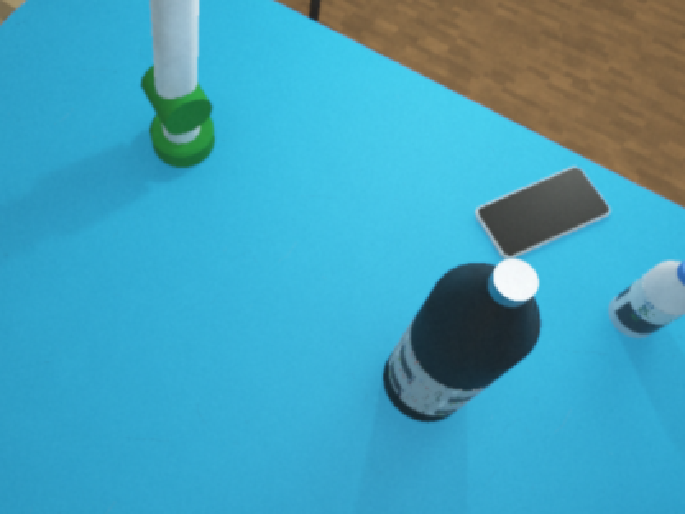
Which is at less depth: the point at [395, 357] or the bottle @ [464, 339]? -> the bottle @ [464, 339]
the depth at the phone @ [541, 212], in centimeters? -> around 90.9 cm
Can you tell if the point at [478, 266] is closer to the camera than the point at [629, 271]? -> yes
How far is the point at [501, 212] beyond the point at [55, 501] as seen from the camera, in centimeters? -> around 17.2 cm
So how far away from us is the point at [204, 145] in this picture, in centimeters? -> around 86.7 cm
More than 70 cm between the camera and the point at [600, 212]? -> yes
